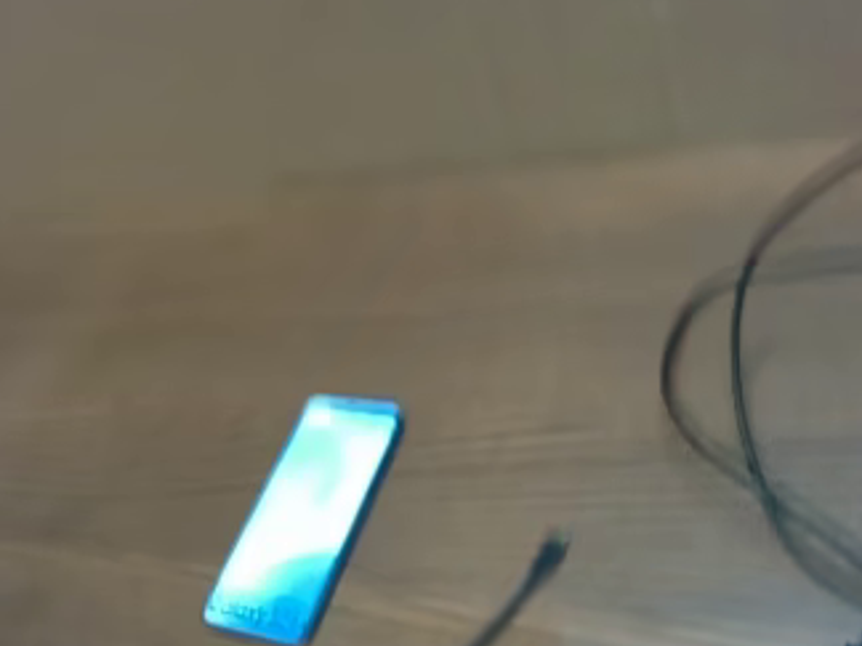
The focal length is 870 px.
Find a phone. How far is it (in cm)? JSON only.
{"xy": [291, 548], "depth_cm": 51.9}
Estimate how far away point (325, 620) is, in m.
0.48
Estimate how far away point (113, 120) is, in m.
0.80
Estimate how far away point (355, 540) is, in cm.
51.3
